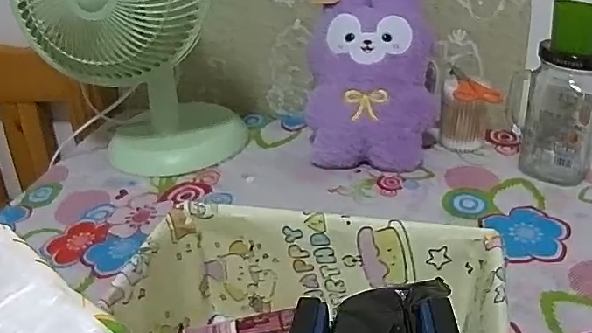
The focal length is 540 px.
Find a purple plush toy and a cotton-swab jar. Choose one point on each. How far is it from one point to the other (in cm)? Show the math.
Purple plush toy: pixel (372, 87), depth ≈ 54.4 cm
Cotton-swab jar: pixel (464, 114), depth ≈ 58.9 cm
Gap across the image ≈ 10.4 cm
Depth gap = 58.9 - 54.4 = 4.5 cm
Total distance = sqrt(gap across the image^2 + depth gap^2) = sqrt(10.4^2 + 4.5^2) = 11.3 cm
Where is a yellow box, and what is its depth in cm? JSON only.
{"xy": [342, 246], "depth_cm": 31.1}
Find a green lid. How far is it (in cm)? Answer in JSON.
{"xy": [579, 28], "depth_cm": 47.8}
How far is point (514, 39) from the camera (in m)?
0.625
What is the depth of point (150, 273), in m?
0.276
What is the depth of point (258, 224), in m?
0.312
